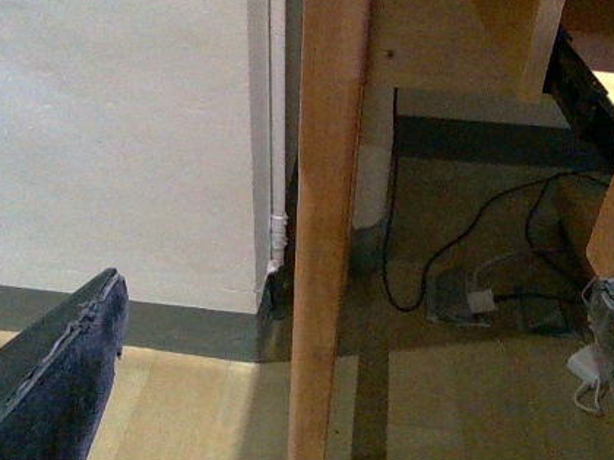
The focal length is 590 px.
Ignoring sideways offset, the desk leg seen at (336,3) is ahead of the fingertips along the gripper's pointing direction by 261 mm.
